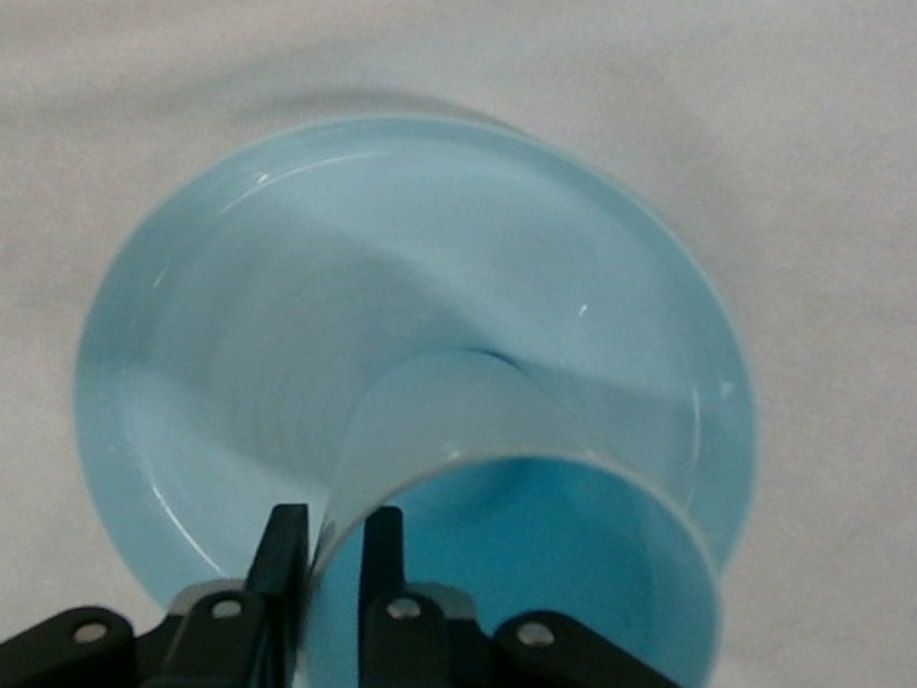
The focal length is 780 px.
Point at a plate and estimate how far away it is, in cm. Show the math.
Pixel: (259, 323)
Endpoints: (77, 372), (731, 330)
Span in pixels = √((731 − 77)² + (372 − 330)²) = 655 px
Physical span ≈ 18.6 cm
Distance = focal length × physical span / span in pixels = 780 × 18.6 / 655 = 22.1 cm
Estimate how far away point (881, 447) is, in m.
0.21
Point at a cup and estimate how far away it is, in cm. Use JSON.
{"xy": [537, 541], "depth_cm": 20.6}
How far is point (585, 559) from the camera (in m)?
0.19
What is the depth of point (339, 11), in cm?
19.2
